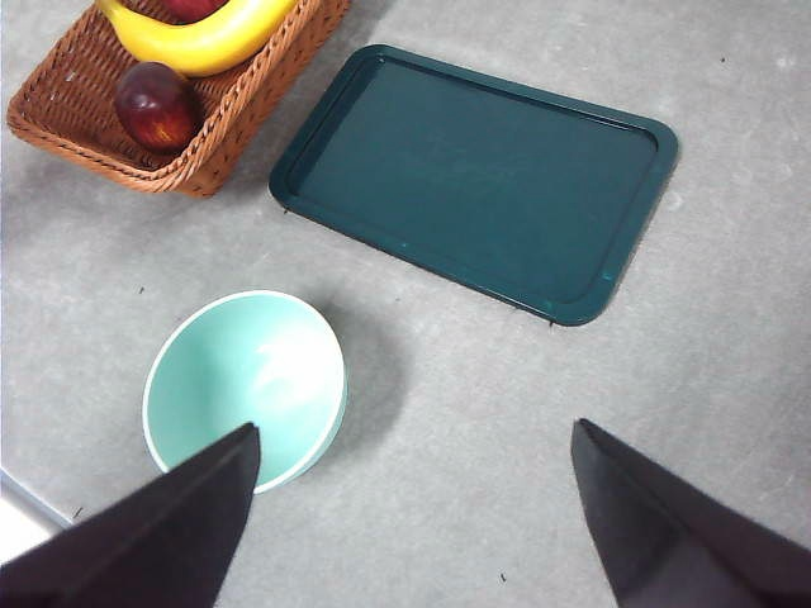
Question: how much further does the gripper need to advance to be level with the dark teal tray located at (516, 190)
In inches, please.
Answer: 11.7 in

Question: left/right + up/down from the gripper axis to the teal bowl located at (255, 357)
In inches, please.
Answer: left by 4.3 in, then down by 4.1 in

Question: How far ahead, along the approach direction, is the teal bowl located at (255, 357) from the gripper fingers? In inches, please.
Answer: 9.7 in

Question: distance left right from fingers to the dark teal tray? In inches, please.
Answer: right by 2.8 in

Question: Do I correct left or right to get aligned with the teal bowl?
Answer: left

